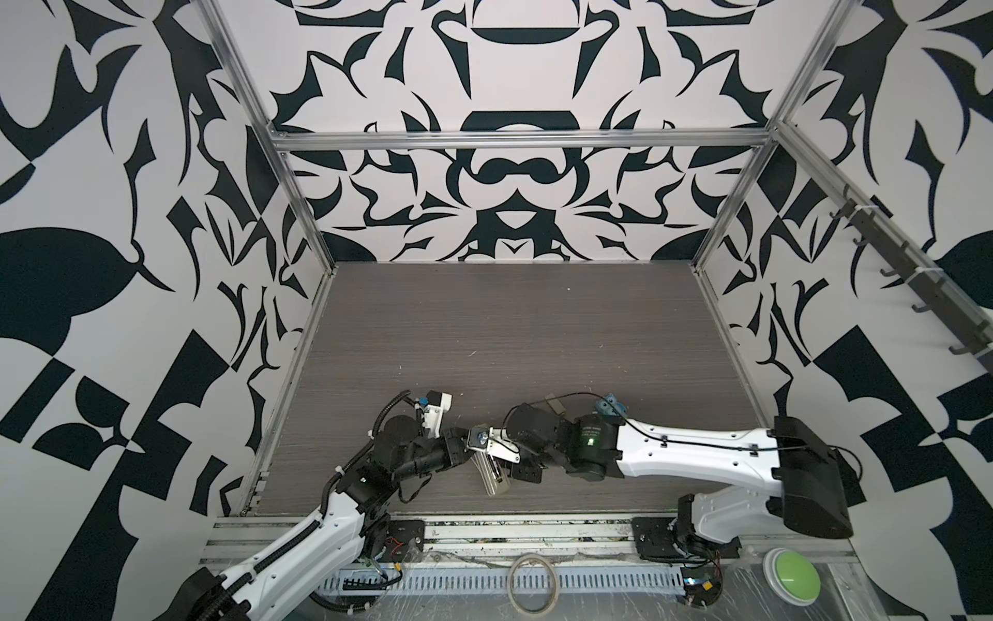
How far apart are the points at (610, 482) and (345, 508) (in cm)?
53.2
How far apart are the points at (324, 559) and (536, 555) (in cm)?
37.3
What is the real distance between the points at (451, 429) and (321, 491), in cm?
23.0
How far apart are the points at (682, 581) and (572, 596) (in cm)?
20.8
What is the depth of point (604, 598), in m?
0.698
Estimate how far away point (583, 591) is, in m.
0.708
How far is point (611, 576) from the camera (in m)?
0.723
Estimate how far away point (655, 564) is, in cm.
73.5
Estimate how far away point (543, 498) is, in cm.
80.5
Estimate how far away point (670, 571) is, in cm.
72.8
